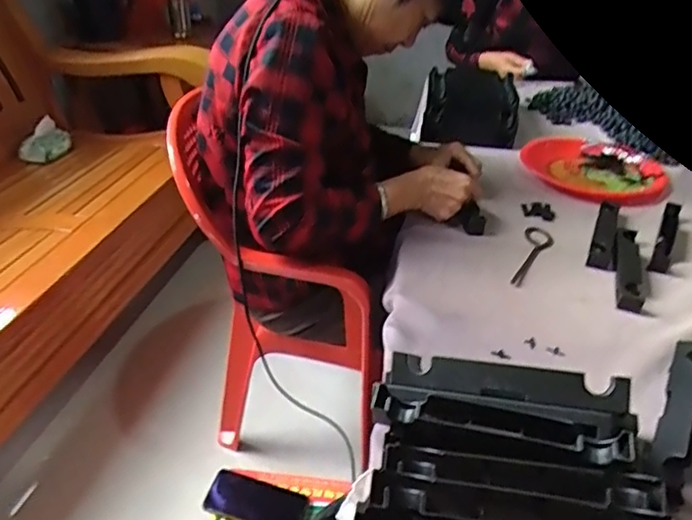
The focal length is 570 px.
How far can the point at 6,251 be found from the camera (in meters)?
1.270

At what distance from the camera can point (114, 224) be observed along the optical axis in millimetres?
1412

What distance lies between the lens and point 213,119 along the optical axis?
850 millimetres

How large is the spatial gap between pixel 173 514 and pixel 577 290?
91.2cm

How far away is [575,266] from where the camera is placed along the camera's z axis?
83.3 centimetres

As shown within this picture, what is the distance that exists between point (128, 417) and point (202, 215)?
2.142ft

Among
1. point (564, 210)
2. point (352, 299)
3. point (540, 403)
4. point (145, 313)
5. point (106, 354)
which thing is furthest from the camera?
point (145, 313)

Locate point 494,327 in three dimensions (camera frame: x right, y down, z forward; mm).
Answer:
(187, 85, 722)

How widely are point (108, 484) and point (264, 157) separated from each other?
0.821 metres

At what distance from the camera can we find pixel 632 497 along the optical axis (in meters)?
0.408

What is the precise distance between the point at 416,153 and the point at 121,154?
41.69 inches

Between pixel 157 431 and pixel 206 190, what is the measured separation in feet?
2.124

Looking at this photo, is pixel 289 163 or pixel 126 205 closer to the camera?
pixel 289 163

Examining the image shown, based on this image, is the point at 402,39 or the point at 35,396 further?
the point at 35,396

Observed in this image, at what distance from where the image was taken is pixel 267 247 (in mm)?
838

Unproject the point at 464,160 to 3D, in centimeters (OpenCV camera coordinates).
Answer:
(20.4, -17.2, 99.3)

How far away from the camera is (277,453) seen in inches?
50.61

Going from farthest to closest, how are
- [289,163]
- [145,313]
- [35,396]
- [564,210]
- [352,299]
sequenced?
1. [145,313]
2. [35,396]
3. [564,210]
4. [352,299]
5. [289,163]

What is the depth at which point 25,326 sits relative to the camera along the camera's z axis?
43.52 inches

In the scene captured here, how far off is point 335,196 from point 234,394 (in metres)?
0.588

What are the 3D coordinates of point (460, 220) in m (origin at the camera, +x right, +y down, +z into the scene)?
(0.184, -0.063, 0.919)

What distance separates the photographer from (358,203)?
2.803 feet
